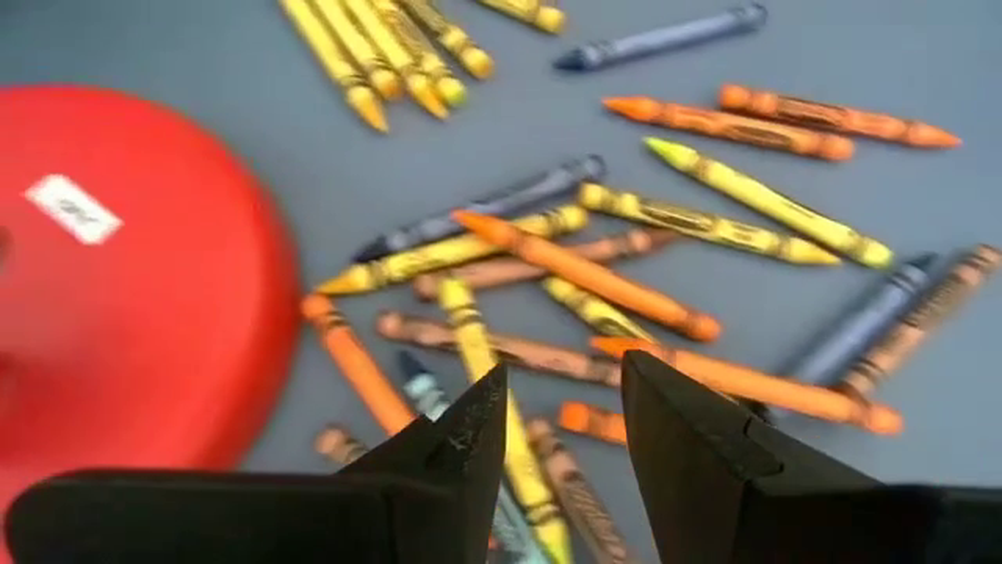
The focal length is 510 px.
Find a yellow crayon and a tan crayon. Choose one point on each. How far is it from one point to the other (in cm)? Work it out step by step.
Yellow crayon: pixel (705, 226), depth ≈ 17.4 cm
Tan crayon: pixel (492, 273), depth ≈ 16.5 cm
Offset across the image ≈ 7.5 cm
Depth offset = 17.4 - 16.5 = 0.9 cm
Straight-line distance = √(offset across the image² + depth offset²) = √(7.5² + 0.9²) = 7.6 cm
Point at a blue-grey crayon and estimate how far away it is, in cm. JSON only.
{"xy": [603, 54], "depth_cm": 19.6}
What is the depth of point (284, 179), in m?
0.180
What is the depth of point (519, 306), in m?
0.169
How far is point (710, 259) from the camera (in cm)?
17.7
